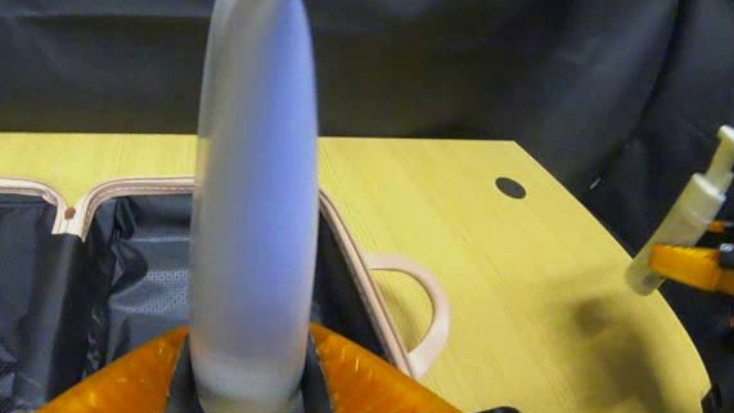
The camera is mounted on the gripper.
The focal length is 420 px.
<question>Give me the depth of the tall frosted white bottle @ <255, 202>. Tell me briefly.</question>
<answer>Somewhere near 8.5 cm.</answer>
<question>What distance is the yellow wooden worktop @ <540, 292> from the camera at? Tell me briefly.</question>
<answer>Roughly 44.5 cm.</answer>
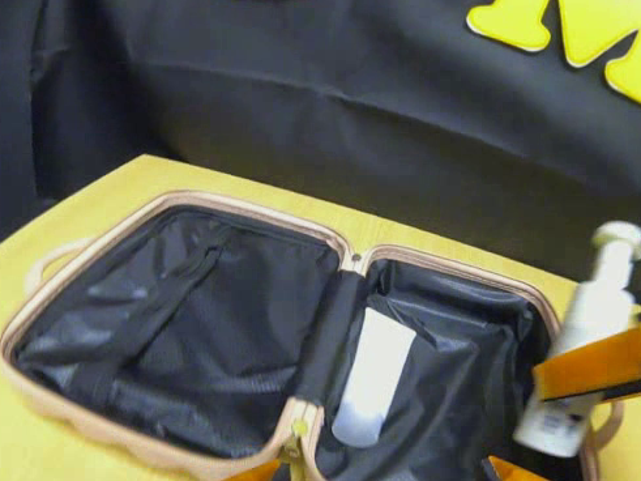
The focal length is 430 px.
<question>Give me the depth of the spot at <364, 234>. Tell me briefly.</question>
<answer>Somewhere near 59.0 cm.</answer>
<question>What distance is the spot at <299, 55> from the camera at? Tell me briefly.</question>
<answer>Roughly 52.8 cm.</answer>
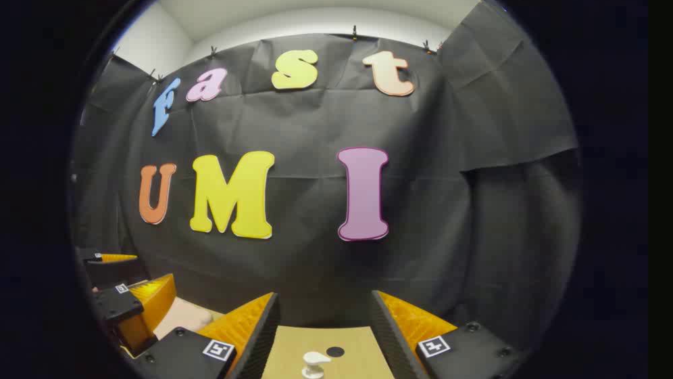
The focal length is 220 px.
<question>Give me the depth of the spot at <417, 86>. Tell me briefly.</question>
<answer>Somewhere near 81.8 cm.</answer>
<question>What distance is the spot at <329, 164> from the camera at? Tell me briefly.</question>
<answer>Roughly 69.8 cm.</answer>
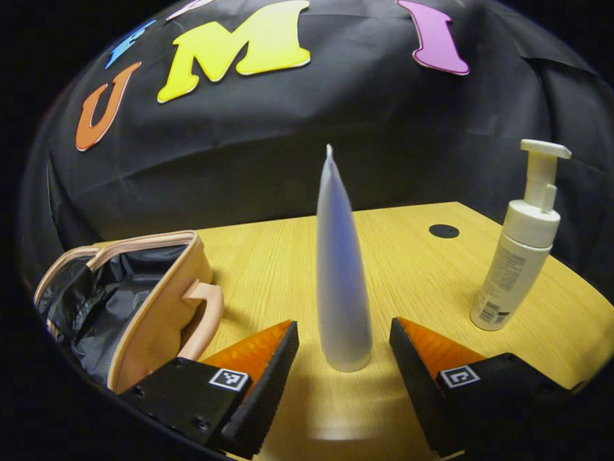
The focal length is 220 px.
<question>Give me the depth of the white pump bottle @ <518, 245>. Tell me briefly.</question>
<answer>Somewhere near 8.4 cm.</answer>
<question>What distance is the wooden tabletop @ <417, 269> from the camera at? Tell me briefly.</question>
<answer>Roughly 22.9 cm.</answer>
